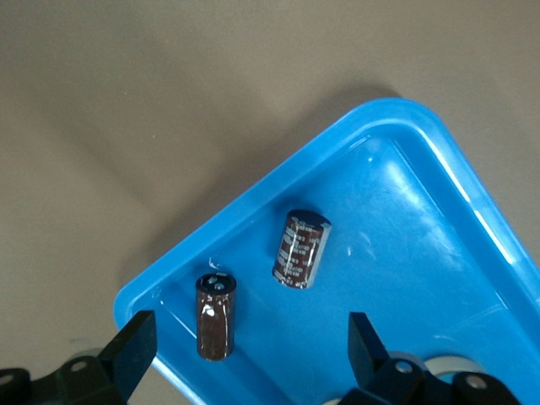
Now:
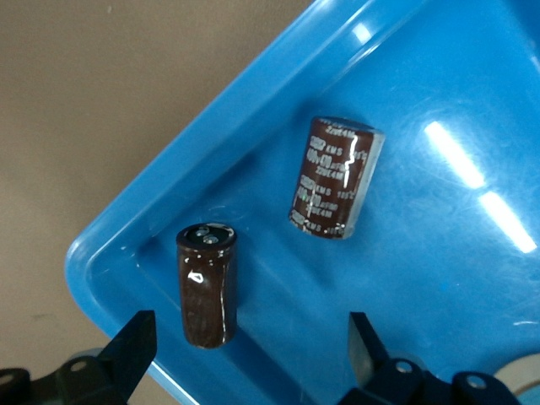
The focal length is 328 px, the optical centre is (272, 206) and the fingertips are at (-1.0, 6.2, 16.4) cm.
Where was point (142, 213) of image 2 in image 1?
[176, 268]
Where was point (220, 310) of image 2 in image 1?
[225, 334]
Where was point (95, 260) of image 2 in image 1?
[136, 301]
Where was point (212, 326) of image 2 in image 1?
[218, 346]
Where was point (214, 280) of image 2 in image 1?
[221, 314]
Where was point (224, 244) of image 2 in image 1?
[228, 289]
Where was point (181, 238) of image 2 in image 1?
[199, 285]
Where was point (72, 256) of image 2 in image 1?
[119, 299]
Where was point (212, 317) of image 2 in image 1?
[219, 339]
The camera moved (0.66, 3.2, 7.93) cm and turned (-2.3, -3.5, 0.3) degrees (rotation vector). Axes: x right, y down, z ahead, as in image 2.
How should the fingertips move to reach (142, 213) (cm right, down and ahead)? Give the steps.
Same point in image 1: (176, 268)
Lens distortion: small
With the camera's turn undone = (176, 268) rotated by (2.3, 3.5, -0.3) degrees = (198, 254)
Shift in x = 198 - 142 = 56 px
Pixels from centre = 198 - 272 = -74 px
Depth = (focal length × move right - pixels from centre × move ahead) / shift = (328 × 0.66 - (-74) × 7.93) / 56 = (216.48 - (-586.82)) / 56 = 803.3 / 56 = 14.3 cm
Right of the camera = (x - centre x) × depth / focal length = (142 - 272) × 14.3 / 328 = -5.7 cm
Down from the camera = (y - centre y) × depth / focal length = (213 - 206) × 14.3 / 328 = 0.3 cm
From the fingertips = (right, down, depth) - fingertips = (-5.7, 0.3, 14.3) - (-1.0, 6.2, 16.4) = (-4.7, -5.9, -2.1) cm
Is that point where the fingertips would close? no
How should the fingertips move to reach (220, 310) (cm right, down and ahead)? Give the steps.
Same point in image 1: (225, 334)
Lens distortion: small
With the camera's turn undone = (225, 334) rotated by (2.3, 3.5, -0.3) degrees = (246, 318)
Shift in x = 246 - 220 = 26 px
Pixels from centre = 246 - 272 = -26 px
Depth = (focal length × move right - pixels from centre × move ahead) / shift = (328 × 0.66 - (-26) × 7.93) / 26 = (216.48 - (-206.18)) / 26 = 422.66 / 26 = 16.3 cm
Right of the camera = (x - centre x) × depth / focal length = (220 - 272) × 16.3 / 328 = -2.6 cm
Down from the camera = (y - centre y) × depth / focal length = (310 - 206) × 16.3 / 328 = 5.2 cm
From the fingertips = (right, down, depth) - fingertips = (-2.6, 5.2, 16.3) - (-1.0, 6.2, 16.4) = (-1.6, -1.0, -0.1) cm
Is that point where the fingertips would close? maybe
